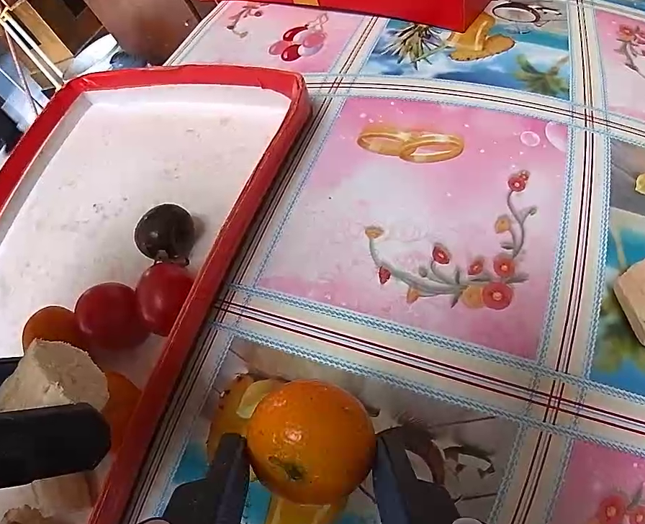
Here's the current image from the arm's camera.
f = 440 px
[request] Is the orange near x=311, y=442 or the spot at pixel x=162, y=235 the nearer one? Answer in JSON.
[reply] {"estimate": "orange near x=311, y=442"}
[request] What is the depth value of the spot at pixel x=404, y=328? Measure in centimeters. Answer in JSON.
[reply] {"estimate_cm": 16.9}
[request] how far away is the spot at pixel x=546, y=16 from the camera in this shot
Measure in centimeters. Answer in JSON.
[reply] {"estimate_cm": 24.8}
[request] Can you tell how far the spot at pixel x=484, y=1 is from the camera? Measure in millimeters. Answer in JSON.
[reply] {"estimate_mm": 256}
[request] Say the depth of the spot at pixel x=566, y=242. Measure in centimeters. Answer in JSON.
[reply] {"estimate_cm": 16.8}
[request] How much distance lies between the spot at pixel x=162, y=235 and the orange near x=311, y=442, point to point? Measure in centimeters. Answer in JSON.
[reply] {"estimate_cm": 13.2}
